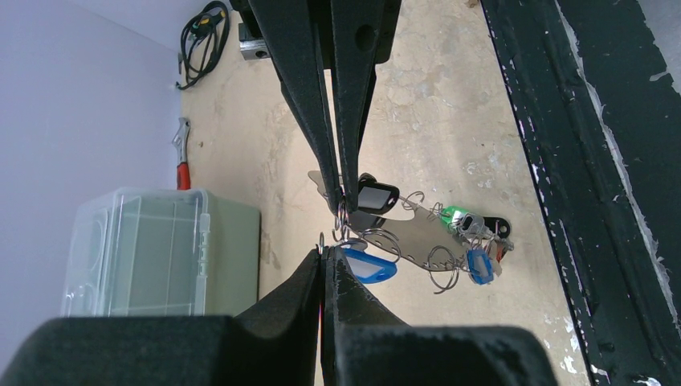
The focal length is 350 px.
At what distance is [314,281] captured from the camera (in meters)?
0.113

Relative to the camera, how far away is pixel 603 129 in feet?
0.943

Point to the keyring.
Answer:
(372, 266)

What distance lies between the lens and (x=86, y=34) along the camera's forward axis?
0.758 m

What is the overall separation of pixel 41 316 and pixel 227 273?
370mm

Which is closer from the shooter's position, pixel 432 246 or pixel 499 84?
pixel 432 246

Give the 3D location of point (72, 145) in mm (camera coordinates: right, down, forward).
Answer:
(-546, -101, 682)

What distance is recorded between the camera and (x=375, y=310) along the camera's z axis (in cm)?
8.8

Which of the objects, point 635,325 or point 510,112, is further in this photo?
point 510,112

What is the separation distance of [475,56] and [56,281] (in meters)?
0.759

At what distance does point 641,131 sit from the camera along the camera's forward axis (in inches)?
10.64

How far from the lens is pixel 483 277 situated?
218mm

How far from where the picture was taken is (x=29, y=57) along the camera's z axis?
0.666 meters

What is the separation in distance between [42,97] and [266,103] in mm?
453

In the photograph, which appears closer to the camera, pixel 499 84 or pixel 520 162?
pixel 520 162

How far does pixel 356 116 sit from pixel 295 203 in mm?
394

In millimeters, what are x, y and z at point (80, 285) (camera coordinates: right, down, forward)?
(-348, 118, 447)

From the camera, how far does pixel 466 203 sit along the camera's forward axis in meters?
0.358
